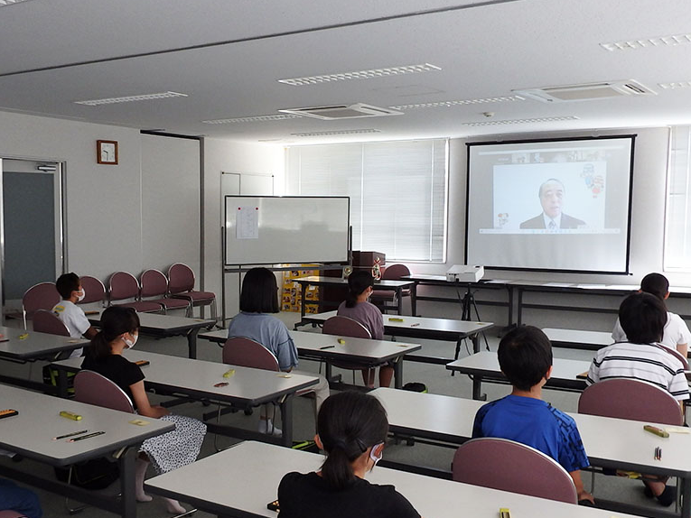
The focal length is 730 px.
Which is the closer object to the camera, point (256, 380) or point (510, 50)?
point (256, 380)

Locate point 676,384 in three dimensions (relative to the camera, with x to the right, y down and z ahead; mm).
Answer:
(1682, 649, 3845)

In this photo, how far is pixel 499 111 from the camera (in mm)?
8234

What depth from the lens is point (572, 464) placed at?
279cm

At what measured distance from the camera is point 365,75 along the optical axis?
20.0ft

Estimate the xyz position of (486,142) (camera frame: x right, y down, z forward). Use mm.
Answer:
(1995, -1663, 10698)

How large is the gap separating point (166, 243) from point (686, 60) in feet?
23.1

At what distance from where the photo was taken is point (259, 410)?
19.3 feet

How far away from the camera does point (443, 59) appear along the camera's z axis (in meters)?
5.42

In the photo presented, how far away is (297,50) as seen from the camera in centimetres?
506

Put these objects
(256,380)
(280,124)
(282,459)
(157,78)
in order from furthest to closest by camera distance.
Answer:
(280,124) > (157,78) > (256,380) > (282,459)

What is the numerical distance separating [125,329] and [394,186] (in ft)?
26.8

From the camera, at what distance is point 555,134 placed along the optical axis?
10.2 meters

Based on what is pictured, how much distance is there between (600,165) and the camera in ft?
32.9

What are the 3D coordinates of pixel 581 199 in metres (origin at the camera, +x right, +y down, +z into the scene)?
(3.16, -0.79, 10.16)

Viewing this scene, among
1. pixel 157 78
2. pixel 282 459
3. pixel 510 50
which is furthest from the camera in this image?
pixel 157 78

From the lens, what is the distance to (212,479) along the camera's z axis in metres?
2.52

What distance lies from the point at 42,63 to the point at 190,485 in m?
4.16

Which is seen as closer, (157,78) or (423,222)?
(157,78)

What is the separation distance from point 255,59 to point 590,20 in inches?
89.7

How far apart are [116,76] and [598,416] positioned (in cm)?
452

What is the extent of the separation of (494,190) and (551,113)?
2.40 m
